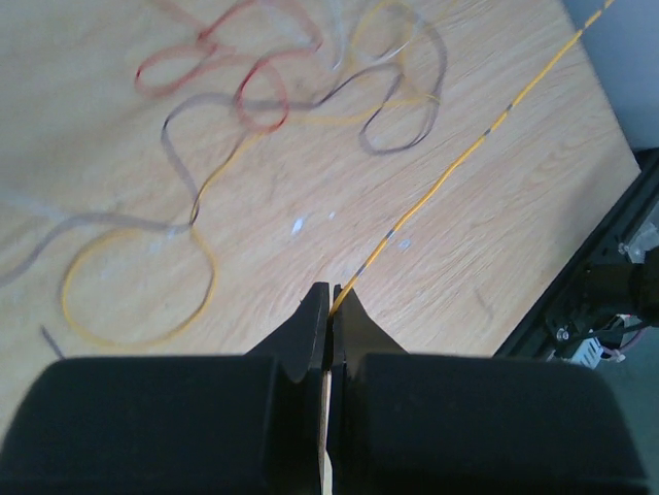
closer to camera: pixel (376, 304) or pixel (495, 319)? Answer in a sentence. Pixel (376, 304) is closer.
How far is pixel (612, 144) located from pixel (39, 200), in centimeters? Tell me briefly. roughly 70.0cm
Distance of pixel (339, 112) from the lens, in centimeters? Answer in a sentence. Its depth is about 38.9cm.
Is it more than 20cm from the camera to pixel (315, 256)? yes
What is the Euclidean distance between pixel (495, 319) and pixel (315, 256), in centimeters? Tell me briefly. Around 23.3cm.
